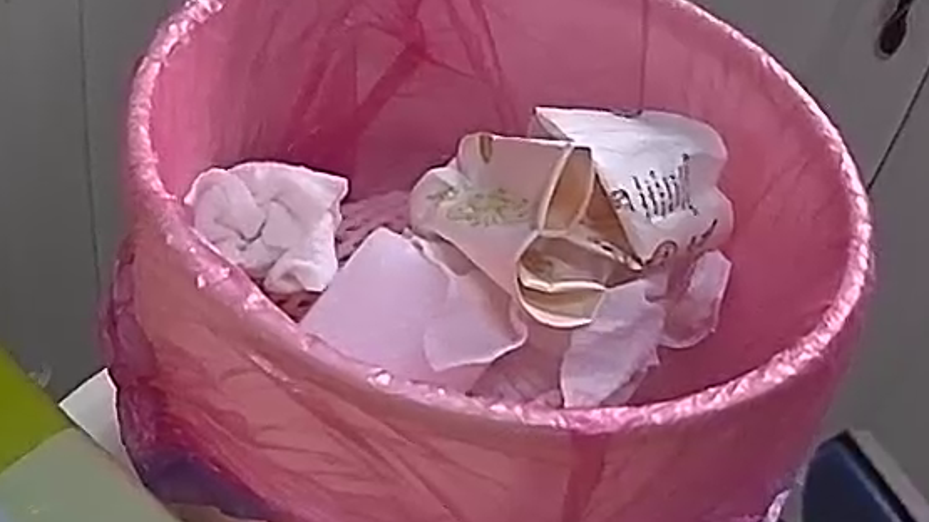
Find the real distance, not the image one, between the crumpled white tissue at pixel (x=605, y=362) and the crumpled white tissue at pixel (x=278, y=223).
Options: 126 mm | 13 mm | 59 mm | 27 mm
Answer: 126 mm
